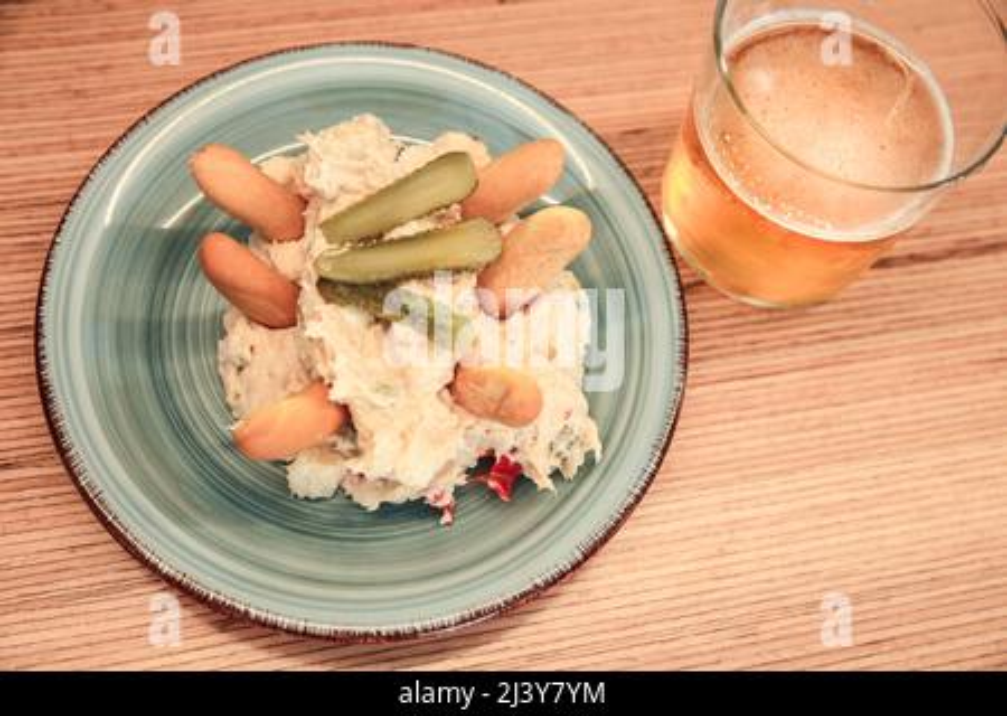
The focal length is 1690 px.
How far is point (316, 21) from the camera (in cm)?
63.4
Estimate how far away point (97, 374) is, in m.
0.521
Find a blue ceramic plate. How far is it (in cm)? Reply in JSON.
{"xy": [175, 390], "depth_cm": 53.6}
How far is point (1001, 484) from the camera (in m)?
0.579
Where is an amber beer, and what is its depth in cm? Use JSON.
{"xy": [804, 159], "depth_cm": 54.4}
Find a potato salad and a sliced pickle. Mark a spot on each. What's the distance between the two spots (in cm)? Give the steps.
Potato salad: at (401, 316), depth ≈ 50.9 cm
Sliced pickle: at (415, 256), depth ≈ 50.5 cm
Difference in the image plane ≈ 1.8 cm
Depth difference = 50.9 - 50.5 = 0.4 cm
Distance = √(difference in the image plane² + depth difference²) = √(1.8² + 0.4²) = 1.8 cm
